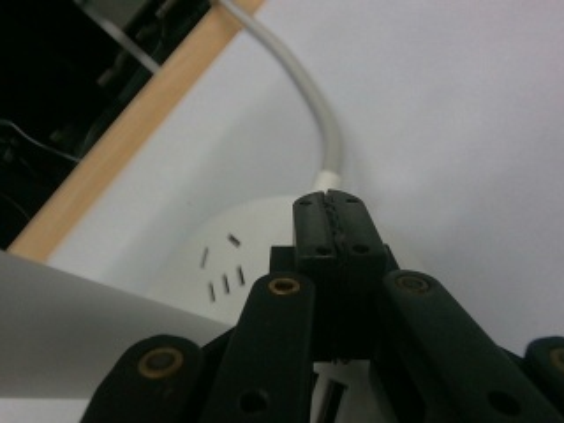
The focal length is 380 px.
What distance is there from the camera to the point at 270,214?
136 millimetres

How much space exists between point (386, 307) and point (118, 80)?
5.862ft

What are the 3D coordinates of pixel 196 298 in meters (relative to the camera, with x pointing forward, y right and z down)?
(0.137, -0.030, 0.031)

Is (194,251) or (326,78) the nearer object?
(194,251)

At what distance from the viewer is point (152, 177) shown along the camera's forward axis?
24.0 cm

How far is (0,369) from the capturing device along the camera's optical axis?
0.061m

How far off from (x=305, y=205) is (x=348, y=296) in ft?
0.103

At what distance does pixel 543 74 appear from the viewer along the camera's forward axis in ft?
0.445

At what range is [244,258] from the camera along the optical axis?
0.439 ft

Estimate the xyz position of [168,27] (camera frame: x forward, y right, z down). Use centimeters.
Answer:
(163.4, -48.4, -78.6)

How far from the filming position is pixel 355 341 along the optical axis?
0.262 ft

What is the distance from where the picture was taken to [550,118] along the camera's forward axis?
128 millimetres

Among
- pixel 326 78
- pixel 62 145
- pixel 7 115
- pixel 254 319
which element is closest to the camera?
pixel 254 319

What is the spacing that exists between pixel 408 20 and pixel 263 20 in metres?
0.102

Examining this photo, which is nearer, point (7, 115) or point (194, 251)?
point (194, 251)

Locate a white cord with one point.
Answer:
[312, 106]

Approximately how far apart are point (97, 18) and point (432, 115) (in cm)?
161.7

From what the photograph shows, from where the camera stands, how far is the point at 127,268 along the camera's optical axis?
0.216 meters
